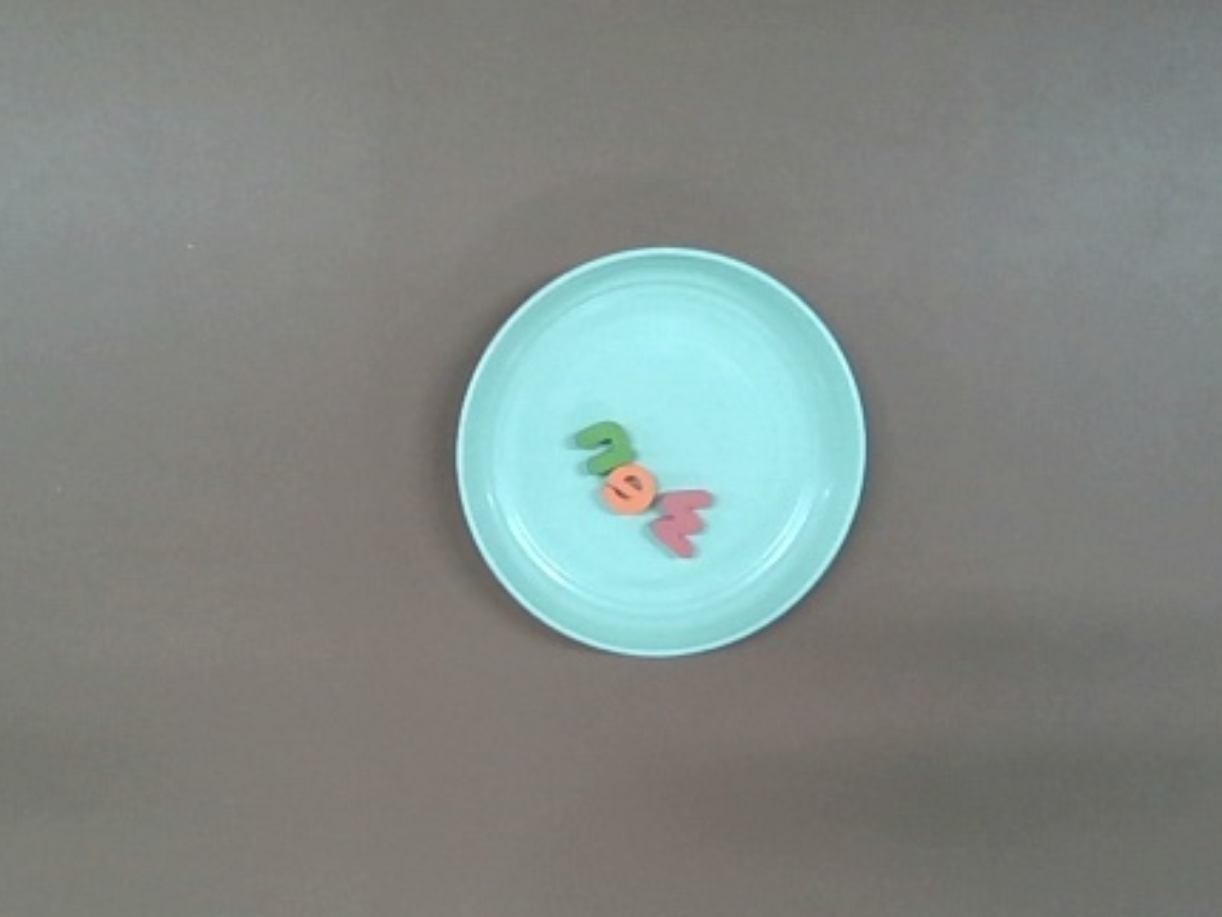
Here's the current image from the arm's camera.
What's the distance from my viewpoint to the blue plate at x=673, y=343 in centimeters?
54.2 cm

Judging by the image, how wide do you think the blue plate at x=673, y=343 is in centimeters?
19.6 cm

